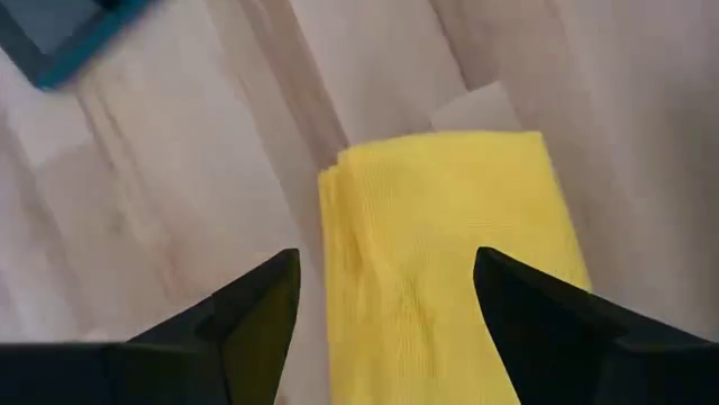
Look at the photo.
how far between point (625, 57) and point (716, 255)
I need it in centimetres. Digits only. 11.3
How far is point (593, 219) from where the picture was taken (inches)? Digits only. 7.5
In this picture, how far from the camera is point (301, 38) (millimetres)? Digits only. 195
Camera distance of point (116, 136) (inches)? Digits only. 8.1
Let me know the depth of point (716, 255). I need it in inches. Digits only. 7.4
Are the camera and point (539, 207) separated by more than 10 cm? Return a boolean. True
